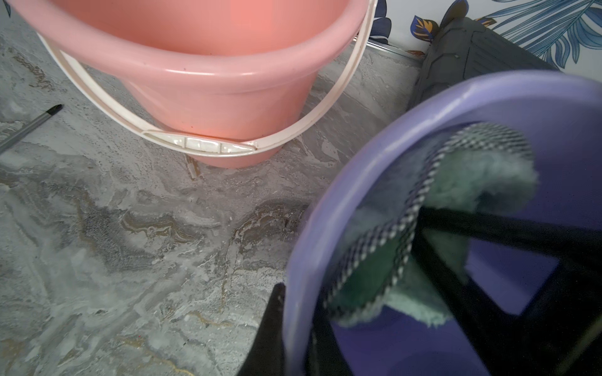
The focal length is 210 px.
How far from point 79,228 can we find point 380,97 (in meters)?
0.417

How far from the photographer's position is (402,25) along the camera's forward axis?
1.263 ft

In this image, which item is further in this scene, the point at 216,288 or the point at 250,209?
the point at 250,209

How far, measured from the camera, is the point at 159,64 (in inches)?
3.68

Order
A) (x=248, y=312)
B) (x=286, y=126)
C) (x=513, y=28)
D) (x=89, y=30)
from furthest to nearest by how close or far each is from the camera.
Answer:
(x=513, y=28), (x=248, y=312), (x=286, y=126), (x=89, y=30)

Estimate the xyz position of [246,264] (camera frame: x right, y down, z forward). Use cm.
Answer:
(-5.5, 8.9, 23.2)

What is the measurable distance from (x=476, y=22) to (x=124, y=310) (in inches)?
23.97

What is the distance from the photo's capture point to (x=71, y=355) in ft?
0.602

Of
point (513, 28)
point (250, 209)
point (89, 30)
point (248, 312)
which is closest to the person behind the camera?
point (89, 30)

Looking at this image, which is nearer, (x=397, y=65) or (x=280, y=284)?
(x=280, y=284)

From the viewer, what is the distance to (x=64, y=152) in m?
0.235

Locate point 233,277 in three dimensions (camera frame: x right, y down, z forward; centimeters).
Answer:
(-6.8, 10.0, 22.5)

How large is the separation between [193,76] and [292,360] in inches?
4.38

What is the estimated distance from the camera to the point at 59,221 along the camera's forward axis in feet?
0.714

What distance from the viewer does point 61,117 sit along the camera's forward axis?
245mm

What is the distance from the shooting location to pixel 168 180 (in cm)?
24.6

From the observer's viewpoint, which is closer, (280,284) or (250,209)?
(280,284)

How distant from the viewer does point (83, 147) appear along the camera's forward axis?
0.241 m

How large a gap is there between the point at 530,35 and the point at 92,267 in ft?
2.279

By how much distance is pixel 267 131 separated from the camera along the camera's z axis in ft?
0.565

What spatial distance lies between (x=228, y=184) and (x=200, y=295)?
0.372 ft

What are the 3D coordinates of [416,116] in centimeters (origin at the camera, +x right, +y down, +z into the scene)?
(3.7, -1.8, 6.6)

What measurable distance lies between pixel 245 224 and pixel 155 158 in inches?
5.18
